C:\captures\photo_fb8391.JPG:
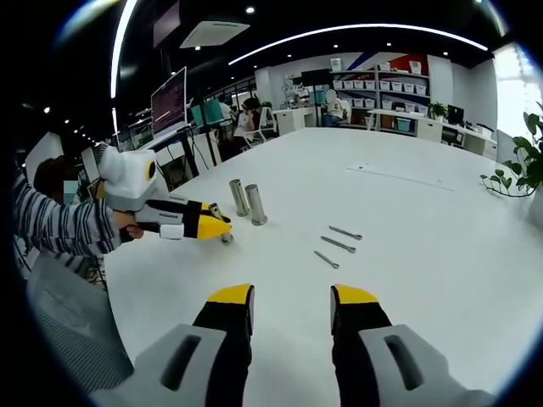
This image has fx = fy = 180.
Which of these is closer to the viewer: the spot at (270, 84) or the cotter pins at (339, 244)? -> The cotter pins at (339, 244) is closer.
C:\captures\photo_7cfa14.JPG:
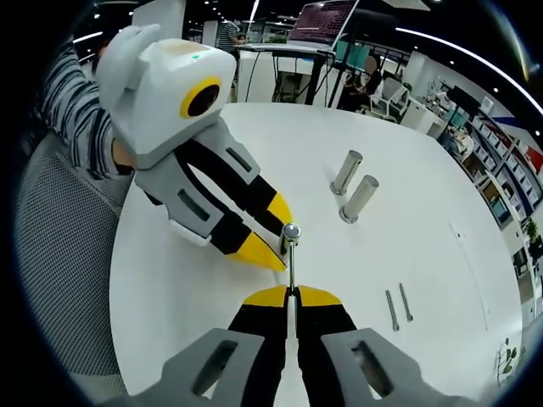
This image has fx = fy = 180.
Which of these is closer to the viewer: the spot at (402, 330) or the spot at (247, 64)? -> The nearer one is the spot at (402, 330).
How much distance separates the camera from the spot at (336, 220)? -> I'd say 8.5 inches.
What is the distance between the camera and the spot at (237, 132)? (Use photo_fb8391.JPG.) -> Estimated at 91.8 inches.
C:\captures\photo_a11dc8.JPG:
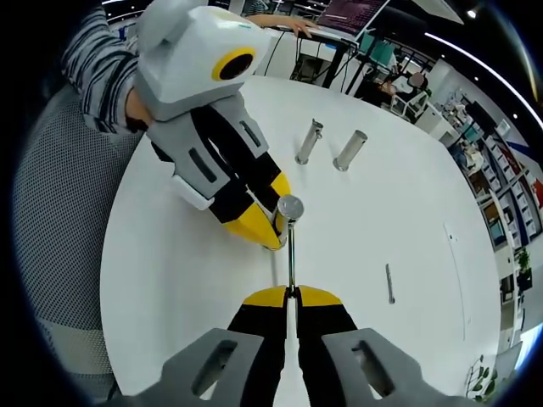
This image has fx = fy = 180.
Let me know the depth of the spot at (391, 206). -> It's 9.6 inches away.
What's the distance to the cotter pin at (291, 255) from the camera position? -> It's roughly 5.2 inches from the lens.
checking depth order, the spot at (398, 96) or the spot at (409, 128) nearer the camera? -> The spot at (409, 128) is nearer.
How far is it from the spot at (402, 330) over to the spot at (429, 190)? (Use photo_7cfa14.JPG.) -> 12.8 inches or so.
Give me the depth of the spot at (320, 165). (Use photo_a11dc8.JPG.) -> Maybe 9.7 inches.
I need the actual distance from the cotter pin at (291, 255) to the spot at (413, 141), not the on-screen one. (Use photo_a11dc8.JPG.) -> Roughly 22.9 inches.
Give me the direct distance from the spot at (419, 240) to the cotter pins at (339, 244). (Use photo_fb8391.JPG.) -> About 4.9 inches apart.
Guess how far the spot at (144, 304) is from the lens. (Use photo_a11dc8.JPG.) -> It's about 4.3 inches away.
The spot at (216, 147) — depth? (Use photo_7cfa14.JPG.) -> It's about 4.9 inches away.
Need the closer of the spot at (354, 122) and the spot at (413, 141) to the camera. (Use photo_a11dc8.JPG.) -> Going with the spot at (354, 122).
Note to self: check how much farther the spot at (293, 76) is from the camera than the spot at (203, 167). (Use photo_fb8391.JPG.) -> Something like 110.5 inches.
